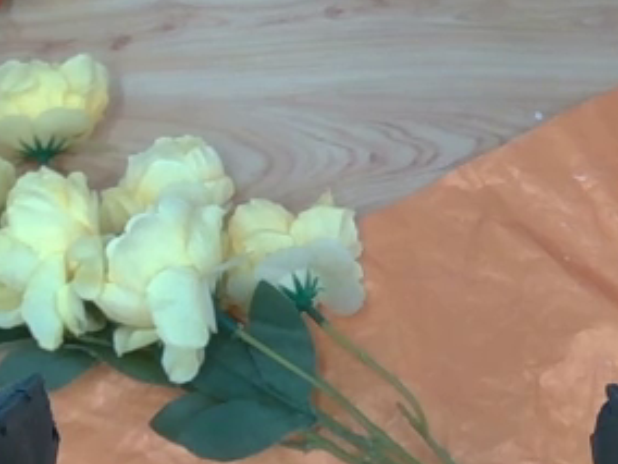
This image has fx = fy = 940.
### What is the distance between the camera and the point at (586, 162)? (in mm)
397

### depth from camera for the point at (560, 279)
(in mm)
378

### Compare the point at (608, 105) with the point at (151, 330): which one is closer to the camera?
point at (151, 330)

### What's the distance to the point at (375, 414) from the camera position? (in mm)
360

